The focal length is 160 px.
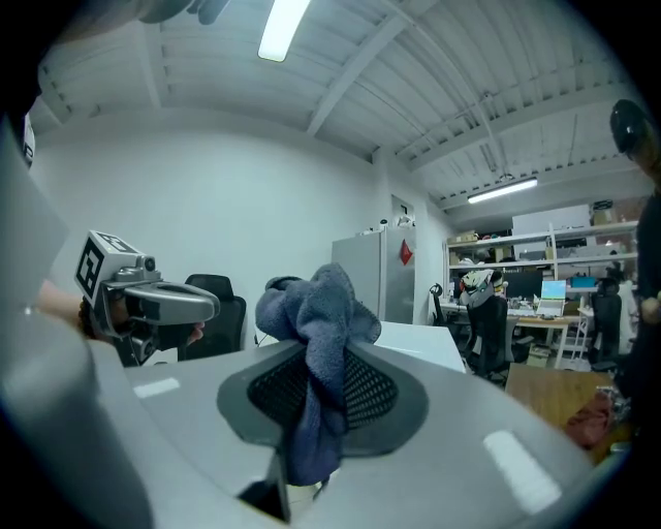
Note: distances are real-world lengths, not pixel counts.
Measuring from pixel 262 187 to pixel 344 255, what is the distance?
0.91 m

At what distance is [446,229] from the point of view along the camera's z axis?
296.5 centimetres

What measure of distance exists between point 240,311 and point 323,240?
3.059ft

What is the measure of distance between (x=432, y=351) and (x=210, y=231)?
1.40m

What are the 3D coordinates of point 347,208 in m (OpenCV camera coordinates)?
(0.194, -0.578, 1.617)

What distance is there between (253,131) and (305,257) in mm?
1339

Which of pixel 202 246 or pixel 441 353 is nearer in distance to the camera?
pixel 441 353

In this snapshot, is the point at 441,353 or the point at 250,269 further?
the point at 250,269

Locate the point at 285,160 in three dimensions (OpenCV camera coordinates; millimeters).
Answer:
(-418, -965, 1302)

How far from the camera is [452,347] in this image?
29.4 centimetres

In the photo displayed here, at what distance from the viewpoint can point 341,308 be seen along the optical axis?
0.307 feet

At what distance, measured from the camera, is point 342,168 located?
63.85 inches

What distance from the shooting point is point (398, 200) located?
1.72 metres

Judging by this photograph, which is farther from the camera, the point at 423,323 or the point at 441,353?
the point at 423,323

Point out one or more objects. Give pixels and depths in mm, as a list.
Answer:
- crumpled grey-blue cloth (315, 305): 91 mm

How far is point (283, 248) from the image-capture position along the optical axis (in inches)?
49.88

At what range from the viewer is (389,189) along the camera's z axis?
1662mm

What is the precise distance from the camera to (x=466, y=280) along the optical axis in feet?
3.55
